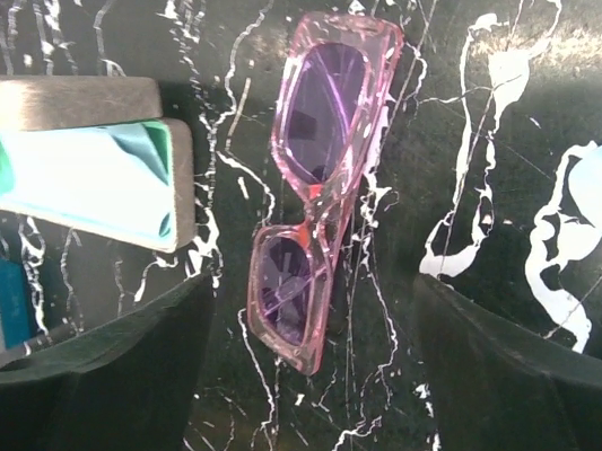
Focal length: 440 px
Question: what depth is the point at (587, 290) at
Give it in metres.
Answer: 0.153 metres

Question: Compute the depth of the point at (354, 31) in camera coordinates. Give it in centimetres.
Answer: 15.7 centimetres

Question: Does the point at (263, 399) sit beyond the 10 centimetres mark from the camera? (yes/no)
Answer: yes

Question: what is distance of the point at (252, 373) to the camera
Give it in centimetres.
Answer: 24.5 centimetres

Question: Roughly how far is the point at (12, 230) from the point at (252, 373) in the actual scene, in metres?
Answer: 0.214 metres

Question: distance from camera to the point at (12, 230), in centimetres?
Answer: 32.6 centimetres

